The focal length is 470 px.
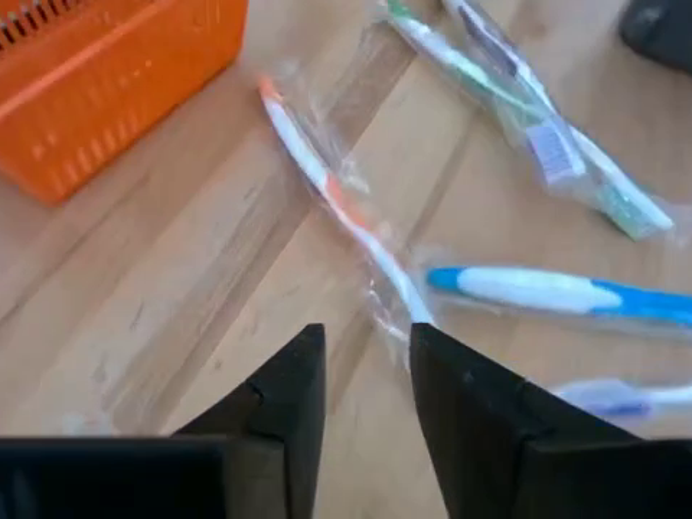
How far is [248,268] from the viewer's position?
0.588ft

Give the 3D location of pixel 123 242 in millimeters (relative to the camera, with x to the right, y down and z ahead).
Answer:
(-89, -7, 180)

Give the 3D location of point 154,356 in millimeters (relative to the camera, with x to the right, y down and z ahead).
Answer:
(-67, 34, 158)

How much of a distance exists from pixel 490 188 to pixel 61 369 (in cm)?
18.6

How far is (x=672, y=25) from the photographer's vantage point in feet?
0.829

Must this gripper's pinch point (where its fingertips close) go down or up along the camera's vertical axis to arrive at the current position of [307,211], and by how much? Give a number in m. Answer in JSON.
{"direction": "up", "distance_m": 0.039}

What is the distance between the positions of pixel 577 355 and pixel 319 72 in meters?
0.179

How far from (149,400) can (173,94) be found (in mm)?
136

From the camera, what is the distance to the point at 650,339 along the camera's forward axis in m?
0.180

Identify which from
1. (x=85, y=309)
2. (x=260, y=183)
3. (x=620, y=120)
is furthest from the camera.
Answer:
(x=620, y=120)

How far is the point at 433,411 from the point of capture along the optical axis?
88 mm

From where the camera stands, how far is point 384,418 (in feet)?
0.509

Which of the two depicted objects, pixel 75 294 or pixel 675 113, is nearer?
pixel 75 294

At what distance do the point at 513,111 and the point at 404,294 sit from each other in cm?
10.9

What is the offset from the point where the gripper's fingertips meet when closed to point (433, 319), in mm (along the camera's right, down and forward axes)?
(28, 3, 66)

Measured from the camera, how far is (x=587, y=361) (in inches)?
6.81

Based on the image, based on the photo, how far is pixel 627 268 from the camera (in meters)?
0.196

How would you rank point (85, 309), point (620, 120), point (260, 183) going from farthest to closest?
point (620, 120), point (260, 183), point (85, 309)

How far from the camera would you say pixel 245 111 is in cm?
22.3

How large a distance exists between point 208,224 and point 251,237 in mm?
19

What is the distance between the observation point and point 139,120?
19.6 centimetres

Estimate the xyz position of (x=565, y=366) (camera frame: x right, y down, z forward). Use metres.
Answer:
(0.079, 0.039, 0.171)

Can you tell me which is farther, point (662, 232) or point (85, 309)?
point (662, 232)

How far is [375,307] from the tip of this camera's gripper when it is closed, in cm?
6.7

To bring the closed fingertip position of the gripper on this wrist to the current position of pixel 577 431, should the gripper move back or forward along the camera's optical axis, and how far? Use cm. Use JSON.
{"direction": "back", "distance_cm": 5.0}

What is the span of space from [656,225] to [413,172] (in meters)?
0.103

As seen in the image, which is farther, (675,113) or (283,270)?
(675,113)
